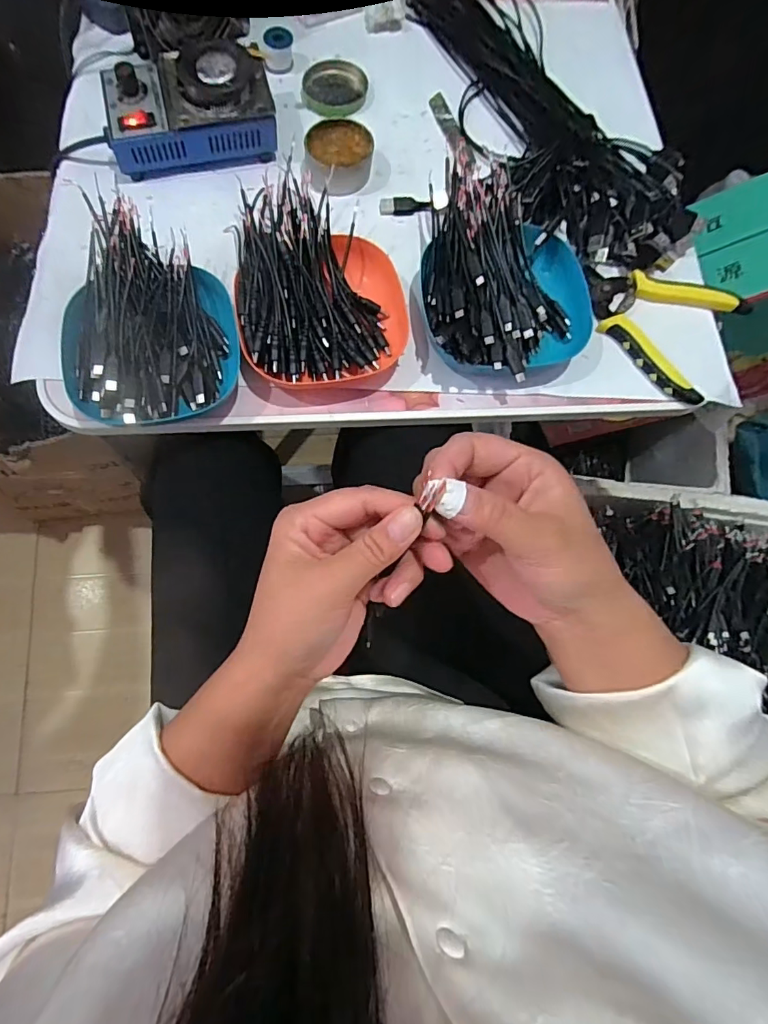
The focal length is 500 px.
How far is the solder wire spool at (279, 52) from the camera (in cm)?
50.7
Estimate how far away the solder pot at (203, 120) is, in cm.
46.3
